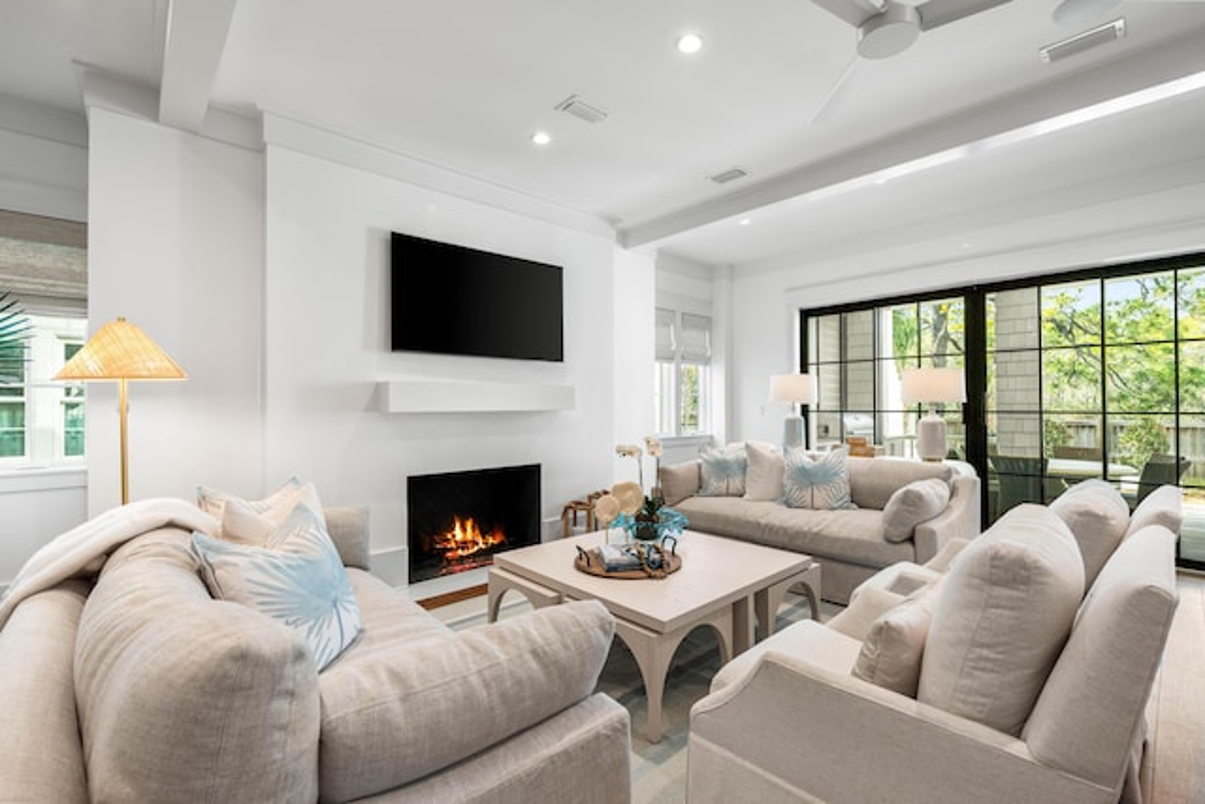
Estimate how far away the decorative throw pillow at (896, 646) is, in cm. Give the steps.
Edges: (937, 582), (909, 697)
Real size ≈ 25.1 cm
Apparent size = sqrt((937 - 909)^2 + (697 - 582)^2) = 118 px
Focal length ≈ 570 px
Depth = focal length * real size / apparent size = 570 * 25.1 / 118 = 121.2 cm
